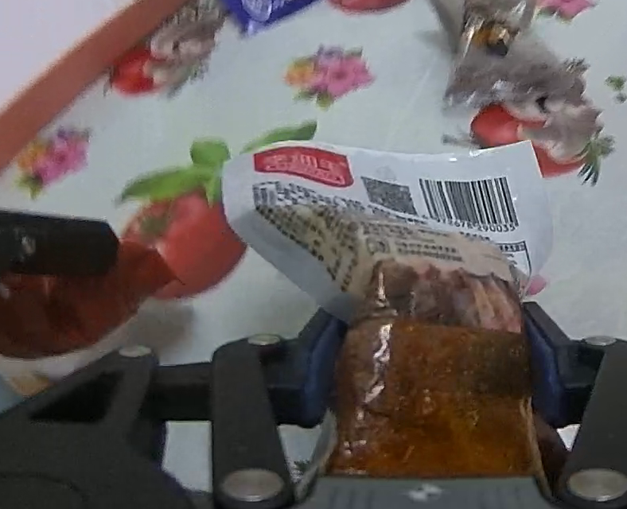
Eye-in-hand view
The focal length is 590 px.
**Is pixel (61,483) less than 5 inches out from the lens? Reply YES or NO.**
YES.

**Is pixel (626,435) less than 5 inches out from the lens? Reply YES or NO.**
YES.

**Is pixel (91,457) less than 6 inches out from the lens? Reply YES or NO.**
YES.

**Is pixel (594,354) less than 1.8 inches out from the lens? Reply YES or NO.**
NO.

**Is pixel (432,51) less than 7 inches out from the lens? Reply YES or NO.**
NO.

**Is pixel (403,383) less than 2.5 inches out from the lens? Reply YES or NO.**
NO.

